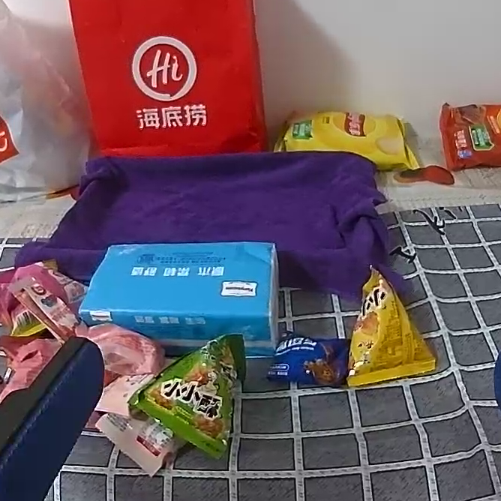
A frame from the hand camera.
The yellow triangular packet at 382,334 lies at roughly 33.1cm from the camera.
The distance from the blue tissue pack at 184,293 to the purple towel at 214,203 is 21.9cm.
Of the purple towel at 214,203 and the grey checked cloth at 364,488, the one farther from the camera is the purple towel.
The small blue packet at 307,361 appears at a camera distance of 33.8cm.
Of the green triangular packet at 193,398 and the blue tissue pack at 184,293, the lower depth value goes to the green triangular packet.
